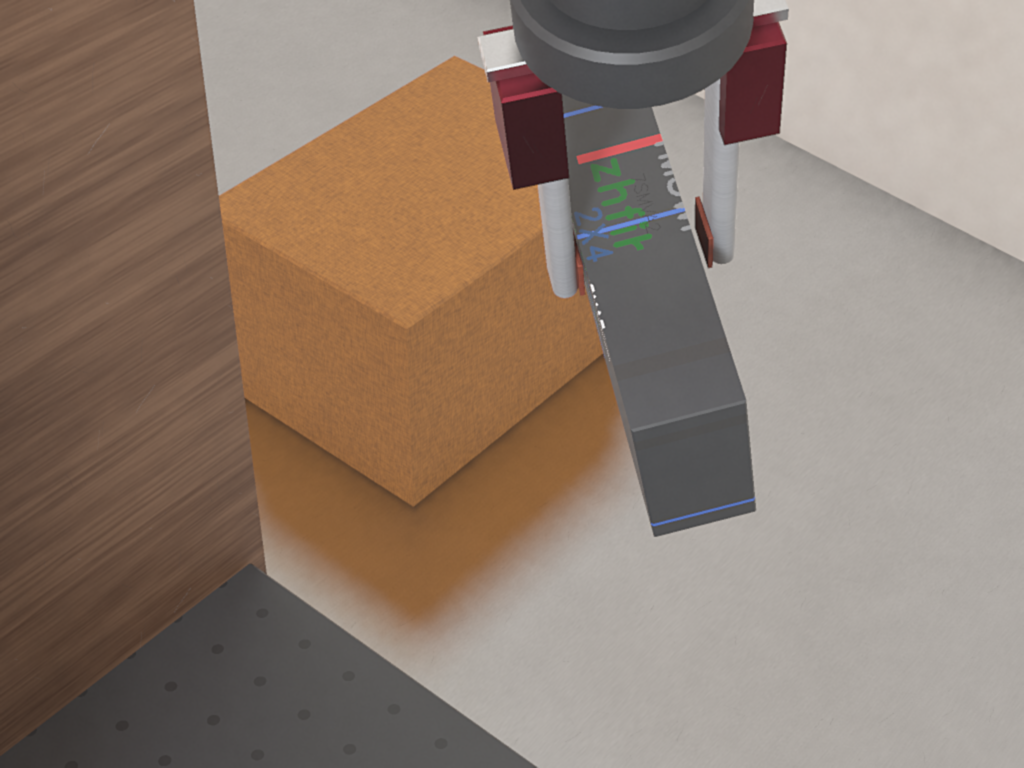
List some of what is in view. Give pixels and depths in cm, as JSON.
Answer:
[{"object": "box", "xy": [657, 321], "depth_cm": 59.3}]

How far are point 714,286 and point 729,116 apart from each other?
7.091ft

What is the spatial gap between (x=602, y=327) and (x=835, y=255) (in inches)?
87.99

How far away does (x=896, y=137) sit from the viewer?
2.826 meters

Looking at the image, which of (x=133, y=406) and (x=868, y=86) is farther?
(x=868, y=86)

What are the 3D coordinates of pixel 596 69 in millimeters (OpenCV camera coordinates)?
(25, -93, 497)

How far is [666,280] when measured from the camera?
601 millimetres

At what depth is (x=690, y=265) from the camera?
602mm

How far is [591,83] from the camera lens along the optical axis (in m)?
0.503

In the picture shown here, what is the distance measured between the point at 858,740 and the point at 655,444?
1.569 meters

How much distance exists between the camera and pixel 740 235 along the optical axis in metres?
2.801

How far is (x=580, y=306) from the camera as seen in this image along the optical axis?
2.443 metres

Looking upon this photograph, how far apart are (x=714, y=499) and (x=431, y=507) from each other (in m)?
1.716

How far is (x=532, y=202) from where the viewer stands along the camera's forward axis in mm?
2303

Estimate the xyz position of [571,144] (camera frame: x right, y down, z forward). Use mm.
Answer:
(23, -91, 639)

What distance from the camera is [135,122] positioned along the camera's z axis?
2.481ft

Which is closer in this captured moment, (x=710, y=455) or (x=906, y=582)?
(x=710, y=455)

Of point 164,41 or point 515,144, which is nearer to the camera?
point 515,144
